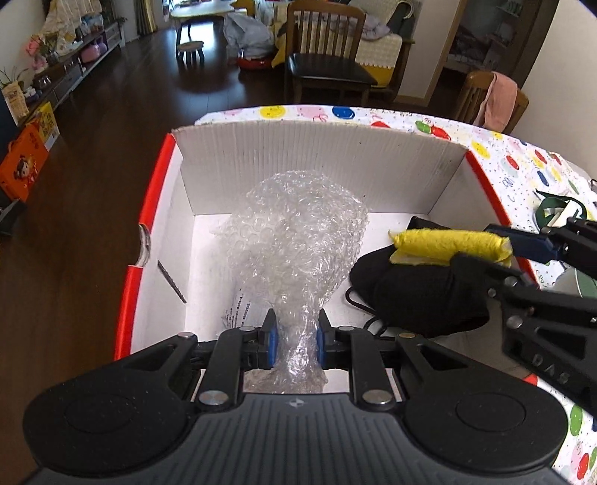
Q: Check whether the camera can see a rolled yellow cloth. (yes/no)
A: Yes.
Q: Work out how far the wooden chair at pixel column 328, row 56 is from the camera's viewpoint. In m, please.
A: 1.336
